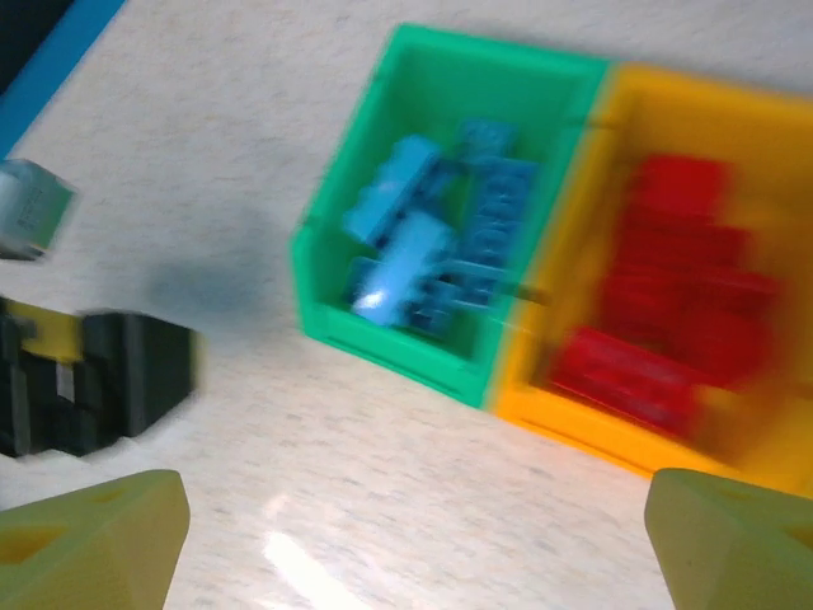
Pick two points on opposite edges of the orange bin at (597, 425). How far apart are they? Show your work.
Physical size ≈ 18.4 cm
Edge pixels: (650, 474), (700, 79)
Apparent size = sqrt((700 - 650)^2 + (474 - 79)^2) = 398 px
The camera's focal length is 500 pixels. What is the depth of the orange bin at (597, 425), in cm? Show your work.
Depth = focal length * physical size / apparent size = 500 * 18.4 / 398 = 23.1 cm
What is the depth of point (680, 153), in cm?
26.9
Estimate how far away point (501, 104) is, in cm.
29.5
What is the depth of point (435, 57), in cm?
28.2
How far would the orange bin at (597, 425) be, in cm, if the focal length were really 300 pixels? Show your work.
Depth = focal length * physical size / apparent size = 300 * 18.4 / 398 = 13.9 cm
